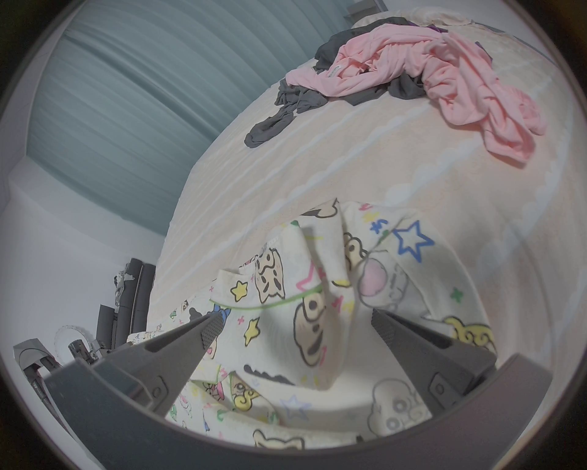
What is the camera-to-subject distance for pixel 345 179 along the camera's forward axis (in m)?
0.148

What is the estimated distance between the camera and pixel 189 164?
1.324m

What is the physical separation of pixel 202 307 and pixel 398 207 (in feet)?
0.797

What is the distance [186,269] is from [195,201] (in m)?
0.280

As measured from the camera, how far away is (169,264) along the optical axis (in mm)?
421

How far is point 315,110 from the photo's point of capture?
0.256 meters

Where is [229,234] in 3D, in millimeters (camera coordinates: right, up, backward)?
(-100, 2, -238)

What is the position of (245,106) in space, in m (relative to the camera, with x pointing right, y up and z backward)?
(-0.395, 1.083, -1.065)

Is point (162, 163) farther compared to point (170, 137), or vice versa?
point (162, 163)

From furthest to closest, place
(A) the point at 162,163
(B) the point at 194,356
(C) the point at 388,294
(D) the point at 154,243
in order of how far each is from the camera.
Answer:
(D) the point at 154,243 > (A) the point at 162,163 > (C) the point at 388,294 > (B) the point at 194,356

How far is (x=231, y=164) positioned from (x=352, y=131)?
0.333m

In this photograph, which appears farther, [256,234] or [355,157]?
[256,234]

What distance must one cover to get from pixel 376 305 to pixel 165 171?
1951 millimetres

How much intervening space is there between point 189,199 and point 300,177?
59.2 centimetres

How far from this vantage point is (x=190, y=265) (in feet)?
0.959

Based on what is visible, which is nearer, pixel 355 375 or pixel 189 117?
pixel 355 375

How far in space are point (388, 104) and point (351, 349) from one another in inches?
10.73

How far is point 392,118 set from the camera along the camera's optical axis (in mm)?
141

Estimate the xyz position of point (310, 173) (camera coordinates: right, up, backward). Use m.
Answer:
(0.022, 0.075, -0.184)

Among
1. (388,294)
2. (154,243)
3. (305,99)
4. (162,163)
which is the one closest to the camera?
(388,294)

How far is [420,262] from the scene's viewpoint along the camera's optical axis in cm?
8.3

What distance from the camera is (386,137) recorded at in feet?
0.447

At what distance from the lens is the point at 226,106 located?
102.3 centimetres
